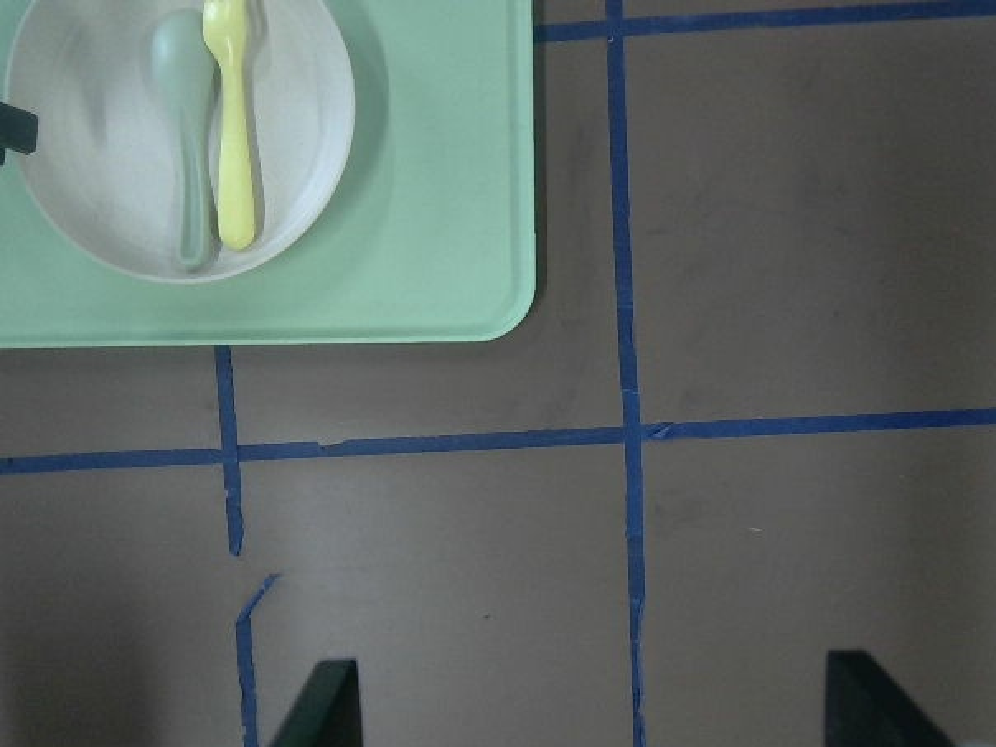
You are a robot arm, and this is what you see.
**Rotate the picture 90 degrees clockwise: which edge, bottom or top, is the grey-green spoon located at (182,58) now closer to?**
Top.

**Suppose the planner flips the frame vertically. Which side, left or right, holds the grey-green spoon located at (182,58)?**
Left.

